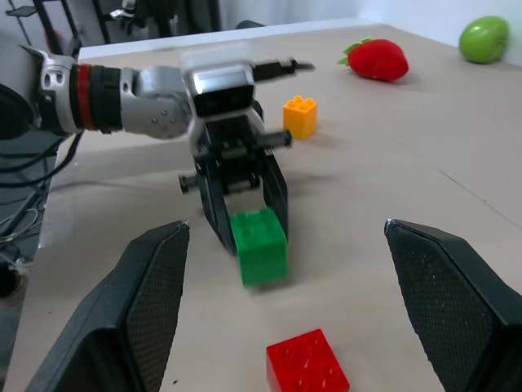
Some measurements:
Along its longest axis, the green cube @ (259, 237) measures 49 millimeters.
